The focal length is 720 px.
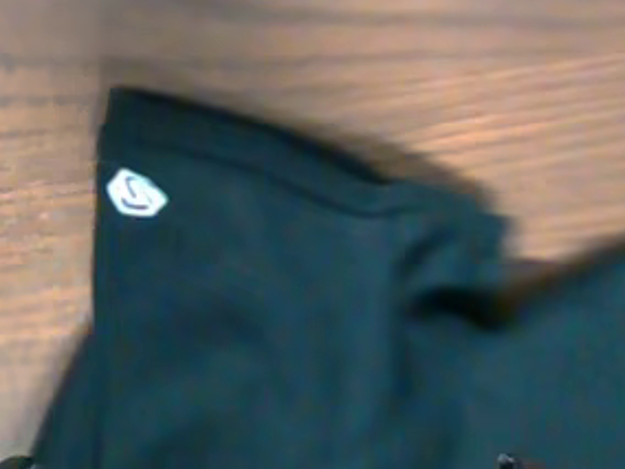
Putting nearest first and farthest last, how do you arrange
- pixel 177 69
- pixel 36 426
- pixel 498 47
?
1. pixel 36 426
2. pixel 177 69
3. pixel 498 47

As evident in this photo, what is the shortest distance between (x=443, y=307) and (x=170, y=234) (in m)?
0.103

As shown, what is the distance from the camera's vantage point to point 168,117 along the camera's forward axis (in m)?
0.252

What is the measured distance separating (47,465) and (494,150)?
198 mm

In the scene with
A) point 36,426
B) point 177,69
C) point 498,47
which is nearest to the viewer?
point 36,426

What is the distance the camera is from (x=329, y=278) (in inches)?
10.19

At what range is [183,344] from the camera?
0.815ft

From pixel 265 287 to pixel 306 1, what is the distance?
0.359 ft

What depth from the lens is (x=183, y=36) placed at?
0.261 meters

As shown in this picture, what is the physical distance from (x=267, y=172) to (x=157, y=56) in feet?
0.194

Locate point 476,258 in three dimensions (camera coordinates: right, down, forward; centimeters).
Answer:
(6.0, 0.9, 27.0)

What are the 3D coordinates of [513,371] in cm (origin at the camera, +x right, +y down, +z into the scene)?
(7.4, 5.1, 27.1)

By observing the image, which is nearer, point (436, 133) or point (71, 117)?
point (71, 117)

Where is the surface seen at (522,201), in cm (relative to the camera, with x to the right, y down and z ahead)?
(8.0, -1.3, 27.9)

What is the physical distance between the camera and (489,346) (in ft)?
0.885

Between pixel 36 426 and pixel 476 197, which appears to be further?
pixel 476 197

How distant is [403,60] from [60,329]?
0.161 metres

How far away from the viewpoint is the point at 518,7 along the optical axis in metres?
0.287

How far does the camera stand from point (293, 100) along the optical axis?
266 millimetres

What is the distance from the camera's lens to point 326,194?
0.846 feet

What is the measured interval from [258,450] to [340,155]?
4.35 inches

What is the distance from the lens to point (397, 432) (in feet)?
0.853
